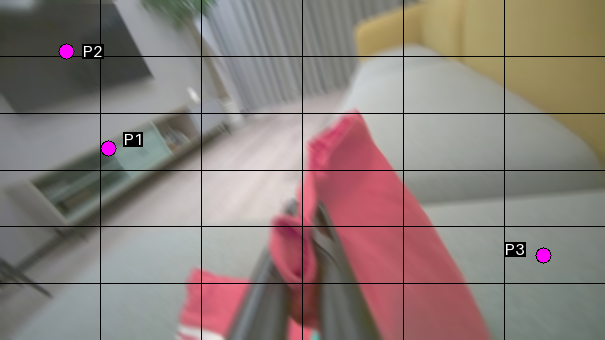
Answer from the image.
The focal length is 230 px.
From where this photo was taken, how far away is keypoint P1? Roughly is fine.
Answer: 6ft
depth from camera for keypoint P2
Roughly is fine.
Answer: 5ft
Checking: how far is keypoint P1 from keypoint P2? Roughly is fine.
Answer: 3ft
